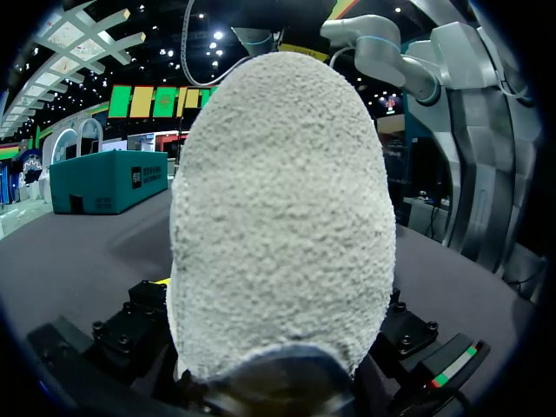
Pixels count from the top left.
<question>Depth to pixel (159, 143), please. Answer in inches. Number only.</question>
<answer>168.4</answer>
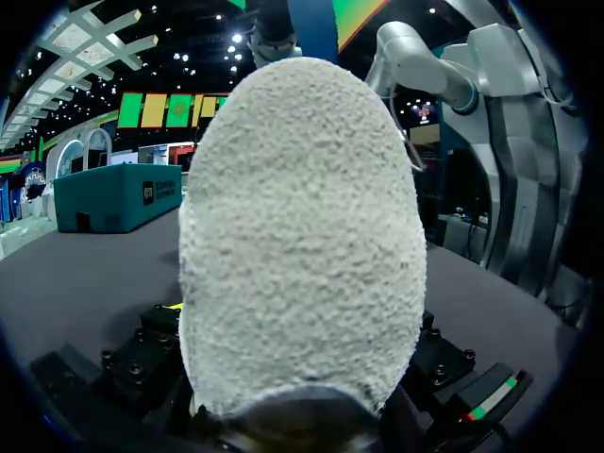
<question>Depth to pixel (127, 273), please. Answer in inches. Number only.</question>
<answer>6.7</answer>
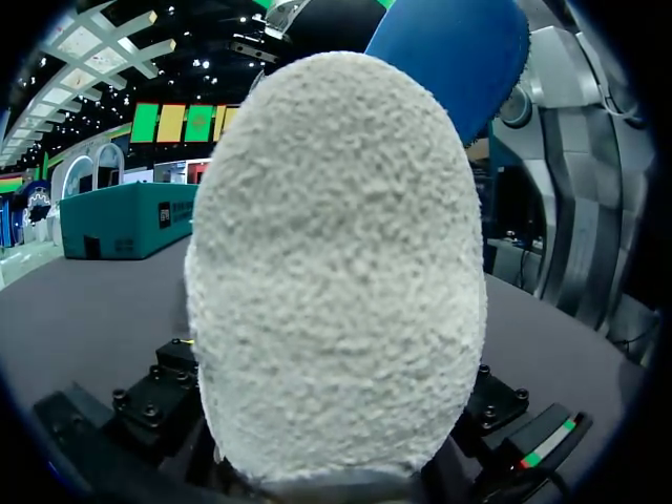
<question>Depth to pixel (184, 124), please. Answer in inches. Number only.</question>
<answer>151.2</answer>
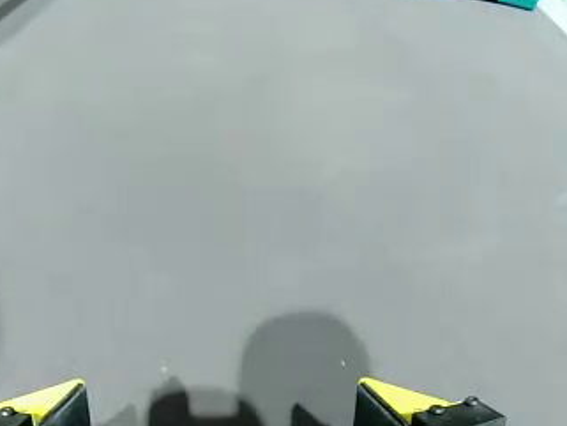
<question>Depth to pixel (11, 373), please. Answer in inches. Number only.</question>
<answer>6.6</answer>
